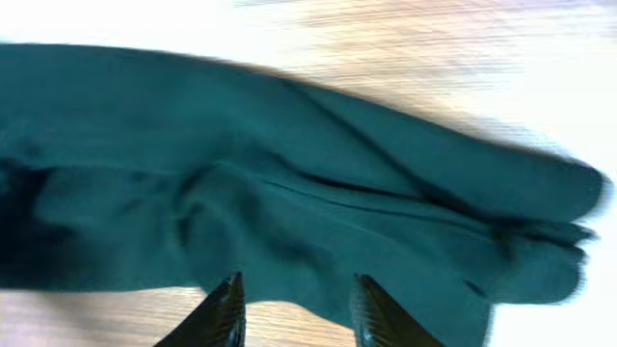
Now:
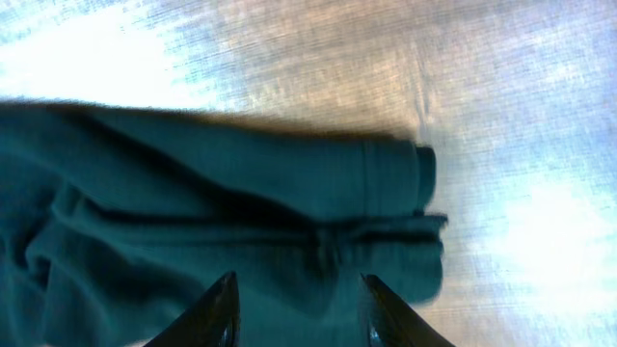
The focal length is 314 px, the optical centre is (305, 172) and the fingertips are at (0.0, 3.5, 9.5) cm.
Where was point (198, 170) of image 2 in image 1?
[397, 155]
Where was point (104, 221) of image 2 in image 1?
[302, 180]
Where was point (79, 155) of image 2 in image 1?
[300, 123]
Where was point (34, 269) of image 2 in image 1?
[184, 214]
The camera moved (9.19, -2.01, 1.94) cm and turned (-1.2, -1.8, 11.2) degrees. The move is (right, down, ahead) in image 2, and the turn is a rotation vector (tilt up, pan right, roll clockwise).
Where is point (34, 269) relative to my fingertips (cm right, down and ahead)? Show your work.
Same point in image 1: (184, 214)
Lens distortion: small
Corrected for the turn = (184, 214) rotated by (1.2, 1.8, -11.2) degrees = (205, 228)
Parallax in x = 205 − 34 = 171 px
Pixels from centre = 205 − 305 = -100 px
Depth = (focal length × move right − pixels from centre × move ahead) ÷ parallax = (314 × 9.19 − (-100) × 1.94) ÷ 171 = (2885.66 − (-194)) ÷ 171 = 3079.66 ÷ 171 = 18.0 cm
Right of the camera ≈ -15.8 cm
Down from the camera ≈ 5.6 cm
Offset = (right, down, depth) − fingertips = (-15.8, 5.6, 18.0) − (0.0, 3.5, 9.5) = (-15.8, 2.1, 8.5) cm
Between the fingers? no
